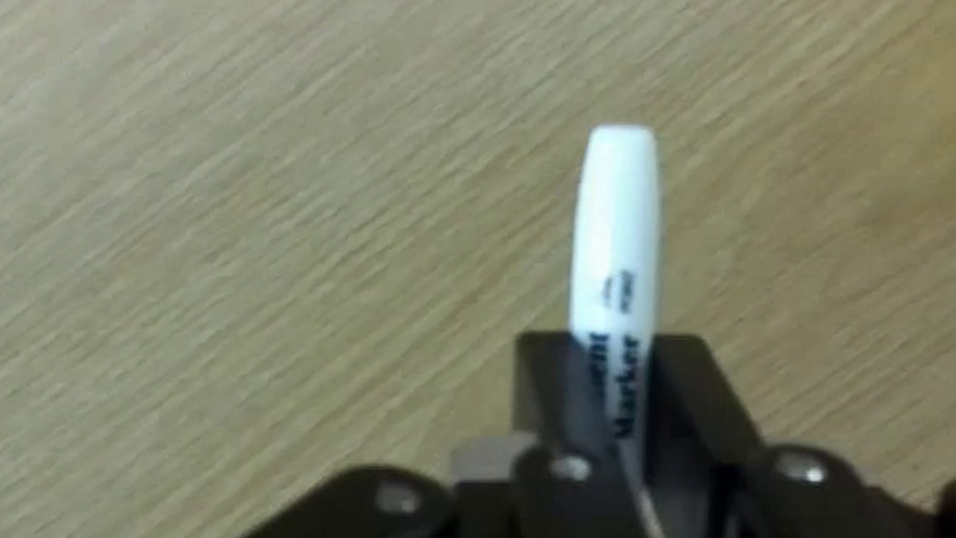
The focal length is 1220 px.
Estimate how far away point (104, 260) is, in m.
0.323
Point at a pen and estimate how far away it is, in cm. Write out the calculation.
Position in the image: (620, 174)
Opposite edges: (570, 300), (657, 305)
Size in the image = √((657 - 570)² + (305 - 300)²) = 87 px
Actual size ≈ 1.1 cm
Distance from the camera = focal length × actual size / size in the image = 1220 × 1.1 / 87 = 15.4 cm
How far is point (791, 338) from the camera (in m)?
0.341
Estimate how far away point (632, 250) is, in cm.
16.2
